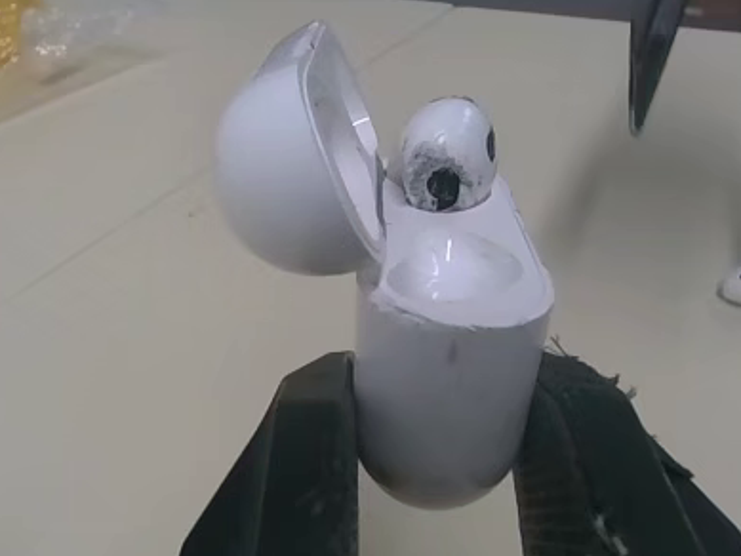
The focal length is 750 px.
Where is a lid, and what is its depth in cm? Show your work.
Location: (298, 164)
Endpoints: (261, 67), (334, 274)
Size in pixels = √((334 - 261)² + (274 - 67)²) = 219 px
Actual size ≈ 2.2 cm
Depth = focal length × actual size / size in pixels = 750 × 2.2 / 219 = 7.5 cm
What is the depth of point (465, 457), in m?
0.08
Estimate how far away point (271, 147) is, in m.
0.07
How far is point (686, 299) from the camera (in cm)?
27.3
